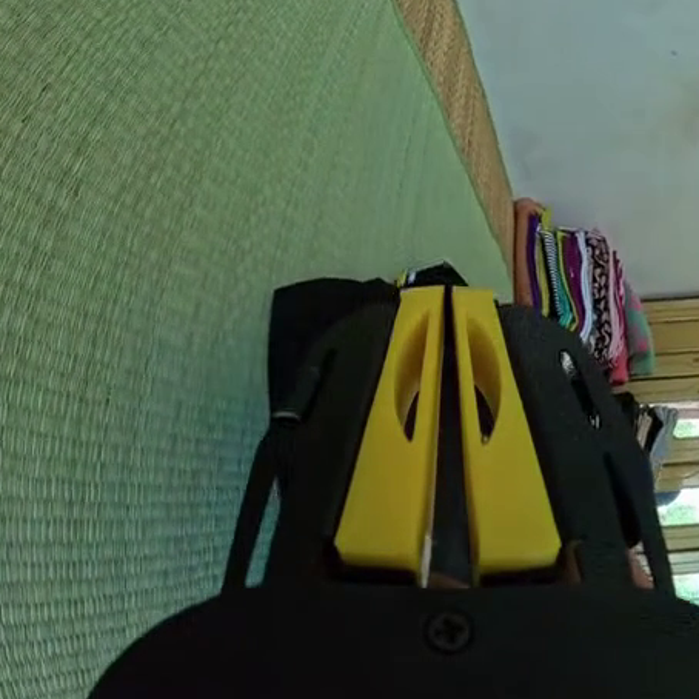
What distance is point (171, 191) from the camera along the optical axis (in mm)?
193

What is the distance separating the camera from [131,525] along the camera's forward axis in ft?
0.599

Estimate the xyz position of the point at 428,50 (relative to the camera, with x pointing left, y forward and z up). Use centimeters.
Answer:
(-8.5, 46.6, 38.2)

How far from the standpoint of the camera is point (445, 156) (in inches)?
21.15

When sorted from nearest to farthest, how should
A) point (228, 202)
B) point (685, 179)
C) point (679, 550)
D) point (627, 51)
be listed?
1. point (228, 202)
2. point (627, 51)
3. point (685, 179)
4. point (679, 550)

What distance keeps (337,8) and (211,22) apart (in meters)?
0.158

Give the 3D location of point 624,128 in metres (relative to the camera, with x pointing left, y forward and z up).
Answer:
(-0.603, 0.757, 0.502)

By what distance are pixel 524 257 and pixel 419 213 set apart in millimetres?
706

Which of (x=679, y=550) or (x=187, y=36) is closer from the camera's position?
(x=187, y=36)

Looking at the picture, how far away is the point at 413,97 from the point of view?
434 mm

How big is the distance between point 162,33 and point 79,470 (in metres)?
0.198

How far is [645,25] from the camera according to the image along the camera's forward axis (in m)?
0.494

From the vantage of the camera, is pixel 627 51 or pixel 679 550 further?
pixel 679 550

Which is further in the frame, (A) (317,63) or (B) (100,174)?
(A) (317,63)

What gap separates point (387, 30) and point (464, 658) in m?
0.484

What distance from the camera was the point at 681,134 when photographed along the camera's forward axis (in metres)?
0.717

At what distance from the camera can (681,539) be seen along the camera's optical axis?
4.374ft

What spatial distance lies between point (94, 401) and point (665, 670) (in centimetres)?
19.6

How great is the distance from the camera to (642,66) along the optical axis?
1.913 feet

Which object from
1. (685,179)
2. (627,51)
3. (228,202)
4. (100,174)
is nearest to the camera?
(100,174)

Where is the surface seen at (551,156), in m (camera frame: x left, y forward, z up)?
(-0.483, 0.912, 0.477)

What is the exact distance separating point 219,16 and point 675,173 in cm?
115.9

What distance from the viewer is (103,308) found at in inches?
6.64
